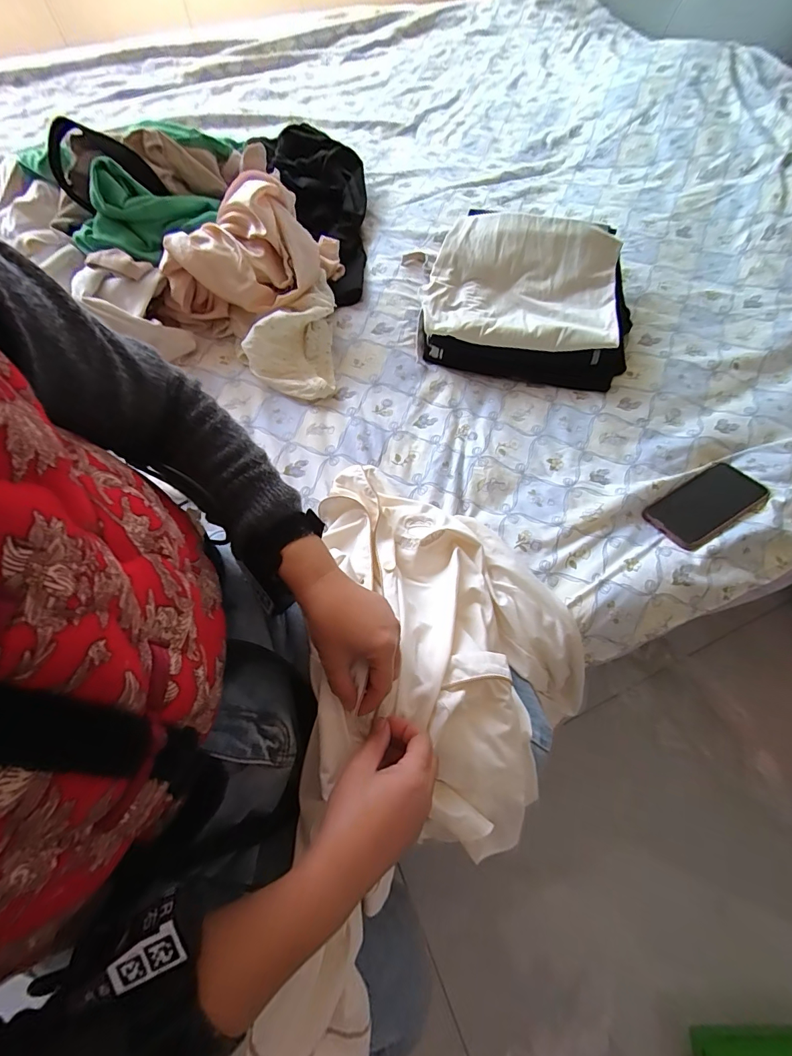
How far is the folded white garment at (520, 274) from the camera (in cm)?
66.5
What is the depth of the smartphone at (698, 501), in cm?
59.4
